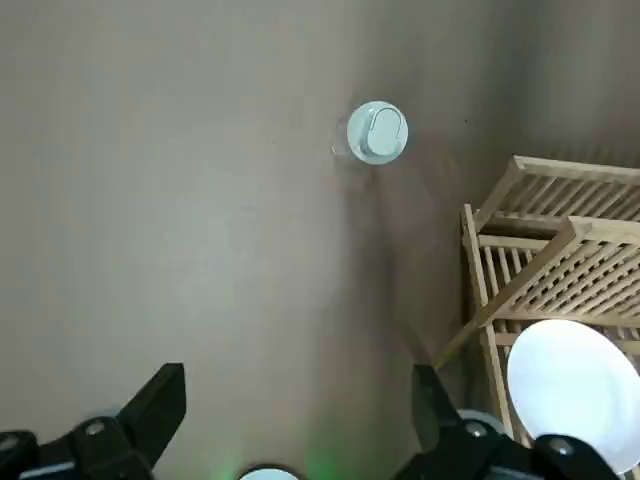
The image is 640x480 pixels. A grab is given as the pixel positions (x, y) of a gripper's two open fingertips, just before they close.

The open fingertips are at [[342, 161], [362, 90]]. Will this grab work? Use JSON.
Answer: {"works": false, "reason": "slips"}

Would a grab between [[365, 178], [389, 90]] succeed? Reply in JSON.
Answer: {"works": true}

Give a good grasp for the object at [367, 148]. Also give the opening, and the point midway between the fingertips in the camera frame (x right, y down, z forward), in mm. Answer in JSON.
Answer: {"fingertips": [[366, 91], [386, 172]], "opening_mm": 81, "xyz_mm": [54, -112, 384]}

